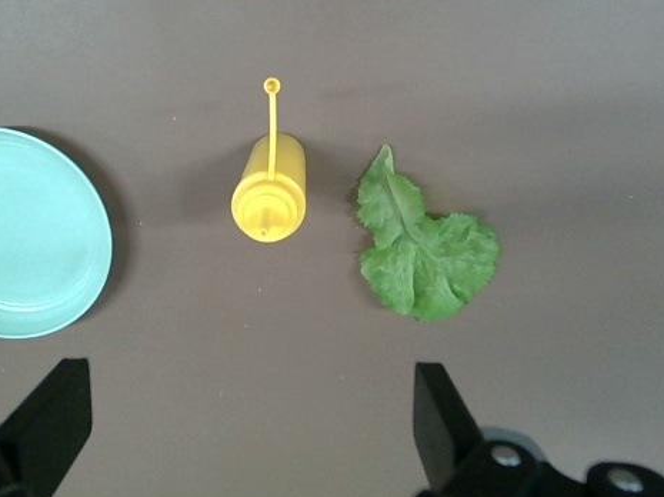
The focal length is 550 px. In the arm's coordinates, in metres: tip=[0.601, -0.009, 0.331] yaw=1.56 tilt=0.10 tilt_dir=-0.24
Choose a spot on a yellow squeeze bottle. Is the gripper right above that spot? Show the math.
Yellow squeeze bottle: at (267, 192)
Spot straight below the gripper: (279, 208)
Error right in the picture ≈ -0.007 m
Error up in the picture ≈ 0.009 m
Picture right, in the arm's axes = (cos(yaw), sin(yaw)) = (cos(1.56), sin(1.56)) = (0.011, 1.000)
Picture up, in the arm's axes = (-sin(yaw), cos(yaw)) = (-1.000, 0.011)
Move = error right × picture right + error up × picture up = -0.007 × (0.011, 1.000) + 0.009 × (-1.000, 0.011) = (-0.009, -0.007) m
Goal = tip + move = (0.601, -0.009) + (-0.009, -0.007) = (0.592, -0.016) m
Length of the move = √((-0.009)² + (-0.007)²) = 0.011 m
Lined up (within 0.02 m)? 0.011 < 0.02, so yes
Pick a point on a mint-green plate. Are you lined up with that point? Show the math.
Mint-green plate: at (2, 232)
Spot straight below the gripper: (279, 208)
Error right in the picture ≈ -0.260 m
Error up in the picture ≈ -0.065 m
Picture right, in the arm's axes = (cos(yaw), sin(yaw)) = (cos(1.56), sin(1.56)) = (0.011, 1.000)
Picture up, in the arm's axes = (-sin(yaw), cos(yaw)) = (-1.000, 0.011)
Move = error right × picture right + error up × picture up = -0.260 × (0.011, 1.000) + (-0.065) × (-1.000, 0.011) = (0.062, -0.261) m
Goal = tip + move = (0.601, -0.009) + (0.062, -0.261) = (0.663, -0.270) m
Length of the move = √(0.062² + (-0.261)²) = 0.268 m
Lined up (within 0.02 m)? 0.268 ≥ 0.02, so no
